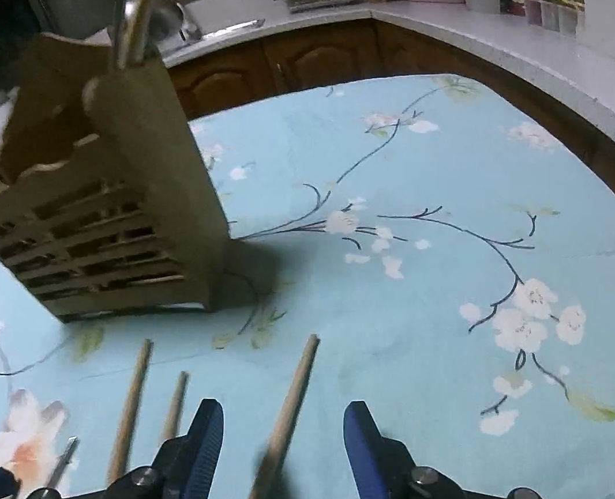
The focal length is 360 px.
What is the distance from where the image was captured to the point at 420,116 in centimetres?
33.0

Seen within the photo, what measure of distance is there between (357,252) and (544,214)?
133 millimetres

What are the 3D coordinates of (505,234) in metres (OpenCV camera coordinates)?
(0.119, -0.014, 0.192)

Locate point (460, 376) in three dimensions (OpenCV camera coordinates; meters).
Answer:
(0.067, 0.052, 0.136)

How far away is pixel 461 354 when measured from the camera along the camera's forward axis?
0.472ft

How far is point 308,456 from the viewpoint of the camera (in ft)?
0.407

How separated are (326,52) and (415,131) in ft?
2.930

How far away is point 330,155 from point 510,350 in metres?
0.213

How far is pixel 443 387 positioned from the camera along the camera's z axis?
13.4 cm

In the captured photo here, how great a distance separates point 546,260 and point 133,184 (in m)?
0.216

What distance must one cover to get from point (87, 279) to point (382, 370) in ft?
0.566

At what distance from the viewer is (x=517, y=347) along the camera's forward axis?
139 mm

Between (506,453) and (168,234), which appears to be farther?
(168,234)

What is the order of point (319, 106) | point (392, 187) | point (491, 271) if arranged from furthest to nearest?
point (319, 106), point (392, 187), point (491, 271)

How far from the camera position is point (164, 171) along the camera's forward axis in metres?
0.158

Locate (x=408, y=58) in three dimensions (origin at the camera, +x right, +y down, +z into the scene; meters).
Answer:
(0.255, -0.488, 0.775)

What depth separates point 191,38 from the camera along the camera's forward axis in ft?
4.241

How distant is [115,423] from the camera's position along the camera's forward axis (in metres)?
0.149

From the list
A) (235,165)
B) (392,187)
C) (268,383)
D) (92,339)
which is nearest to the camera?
(268,383)

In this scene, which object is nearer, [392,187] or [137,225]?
[137,225]

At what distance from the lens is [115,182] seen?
0.137 meters

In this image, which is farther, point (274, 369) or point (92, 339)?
point (92, 339)

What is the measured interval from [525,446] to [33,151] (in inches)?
10.67
